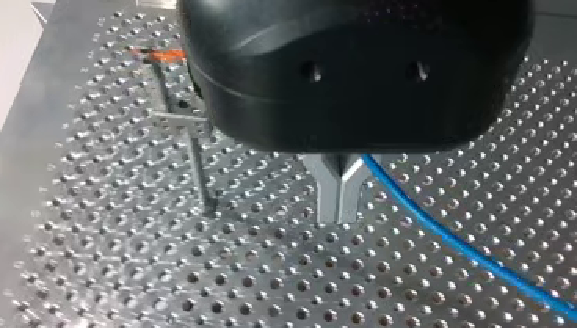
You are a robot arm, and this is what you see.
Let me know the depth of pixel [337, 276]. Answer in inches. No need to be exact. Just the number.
14
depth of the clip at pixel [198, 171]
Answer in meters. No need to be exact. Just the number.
0.33
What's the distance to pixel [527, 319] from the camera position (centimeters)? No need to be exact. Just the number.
34
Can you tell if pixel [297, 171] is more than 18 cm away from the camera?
yes
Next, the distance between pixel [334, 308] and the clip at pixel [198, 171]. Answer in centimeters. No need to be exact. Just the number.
14
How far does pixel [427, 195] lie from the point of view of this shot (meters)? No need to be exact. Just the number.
0.39
